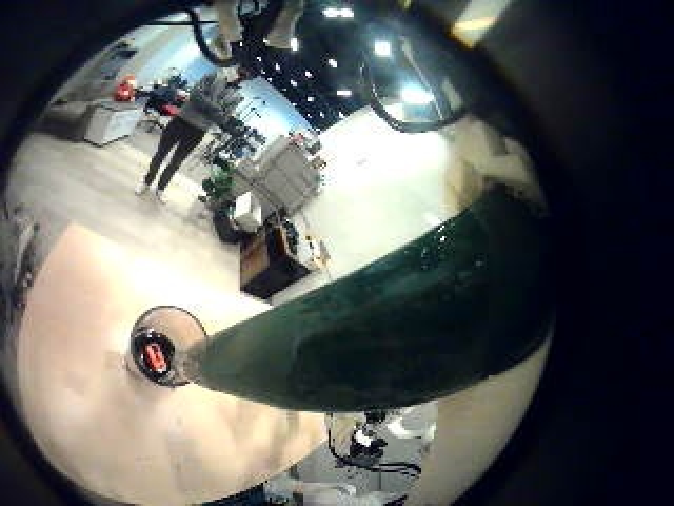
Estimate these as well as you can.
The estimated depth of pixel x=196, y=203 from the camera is 160.1cm.
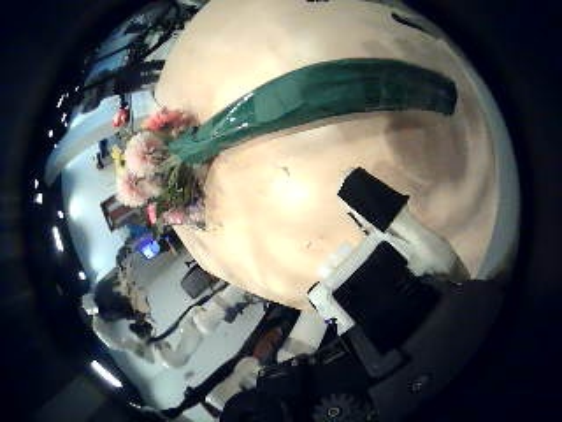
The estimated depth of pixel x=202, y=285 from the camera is 189.2cm.
